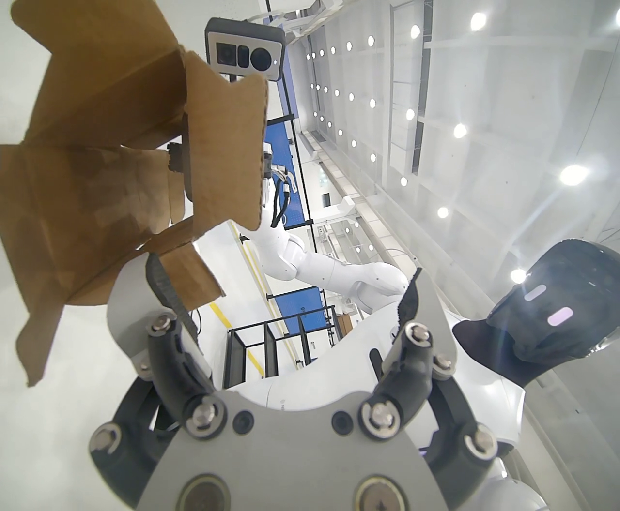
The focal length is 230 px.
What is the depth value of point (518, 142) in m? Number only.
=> 2.63
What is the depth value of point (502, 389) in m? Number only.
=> 0.35
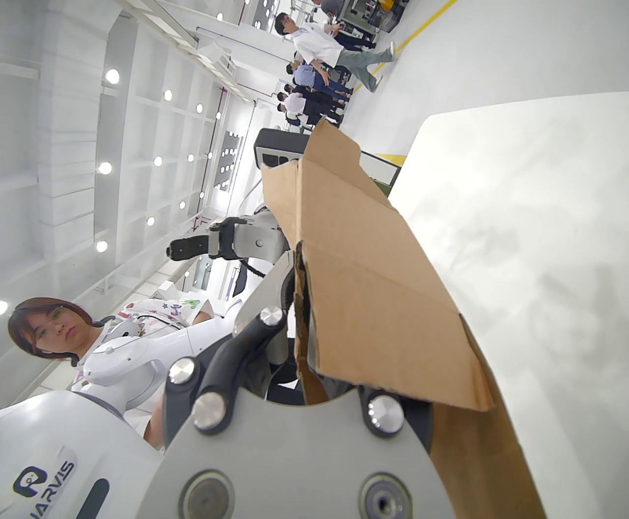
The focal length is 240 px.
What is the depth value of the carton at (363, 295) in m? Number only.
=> 0.08
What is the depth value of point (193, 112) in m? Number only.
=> 5.62
